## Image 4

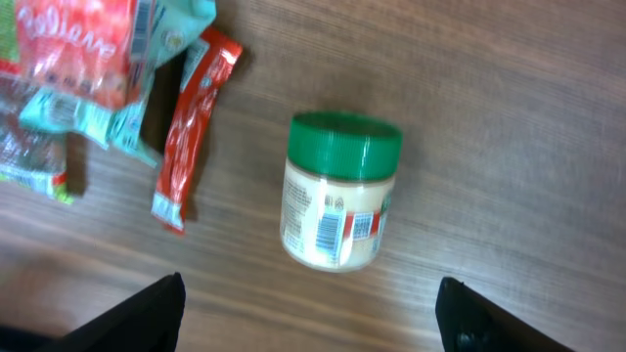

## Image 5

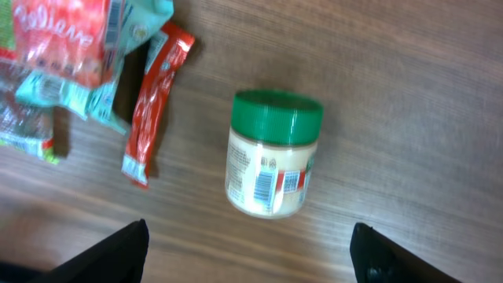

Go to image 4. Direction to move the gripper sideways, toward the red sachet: left.
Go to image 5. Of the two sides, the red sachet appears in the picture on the left.
